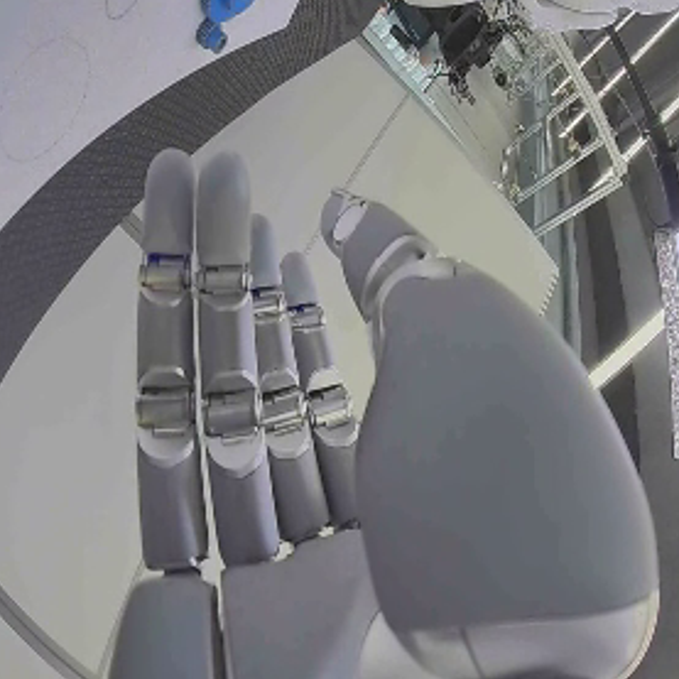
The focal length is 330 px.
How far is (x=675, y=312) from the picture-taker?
415 millimetres

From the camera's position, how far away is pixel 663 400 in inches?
61.95

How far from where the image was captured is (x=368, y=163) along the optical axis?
1225 mm

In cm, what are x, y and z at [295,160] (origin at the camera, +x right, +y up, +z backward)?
(-17.7, 53.4, -118.5)

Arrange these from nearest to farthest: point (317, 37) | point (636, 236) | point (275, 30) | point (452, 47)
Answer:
point (275, 30) < point (317, 37) < point (452, 47) < point (636, 236)

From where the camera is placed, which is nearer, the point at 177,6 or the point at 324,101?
the point at 177,6

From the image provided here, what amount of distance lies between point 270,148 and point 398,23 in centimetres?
116.3

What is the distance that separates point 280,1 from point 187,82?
0.416 feet

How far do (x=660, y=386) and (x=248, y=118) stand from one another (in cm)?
278.2

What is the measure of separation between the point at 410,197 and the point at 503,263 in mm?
446

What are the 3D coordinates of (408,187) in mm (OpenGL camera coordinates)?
(260, 477, -1227)

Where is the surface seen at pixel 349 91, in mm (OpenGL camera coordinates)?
(17, 793, -1197)

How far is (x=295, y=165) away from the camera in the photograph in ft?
3.891

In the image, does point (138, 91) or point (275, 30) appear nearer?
point (138, 91)

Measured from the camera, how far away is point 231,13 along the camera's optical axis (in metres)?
0.219

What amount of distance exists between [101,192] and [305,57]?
41.2 cm

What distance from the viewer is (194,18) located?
0.207 meters

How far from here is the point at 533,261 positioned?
124.9 cm

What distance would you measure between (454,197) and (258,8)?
110.9 centimetres

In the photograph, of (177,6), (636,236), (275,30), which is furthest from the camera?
(636,236)

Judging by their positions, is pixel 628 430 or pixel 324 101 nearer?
pixel 324 101

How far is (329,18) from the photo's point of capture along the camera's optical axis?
0.454 metres

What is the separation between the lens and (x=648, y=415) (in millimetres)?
1682
